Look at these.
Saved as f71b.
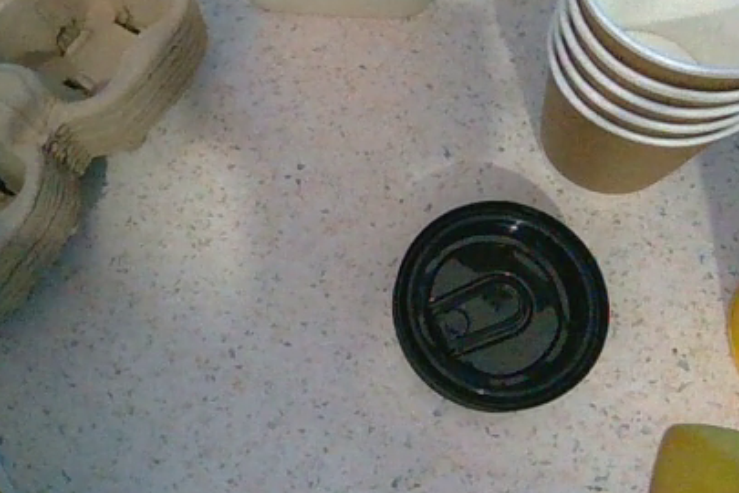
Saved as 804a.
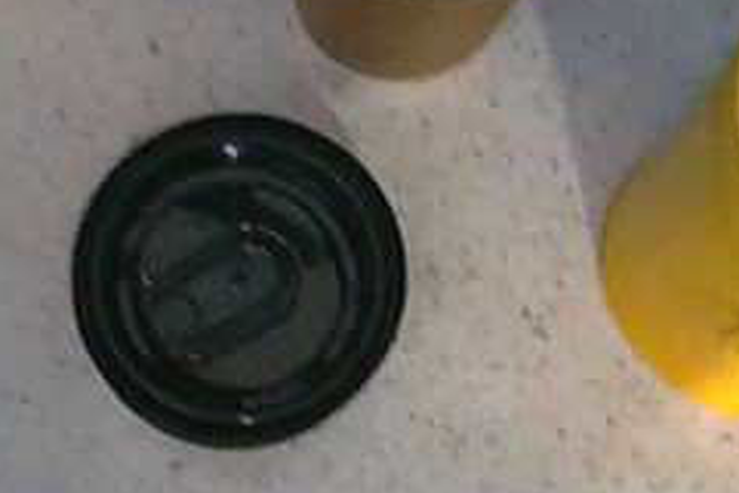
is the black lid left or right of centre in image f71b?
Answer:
right
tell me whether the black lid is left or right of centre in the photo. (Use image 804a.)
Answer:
left
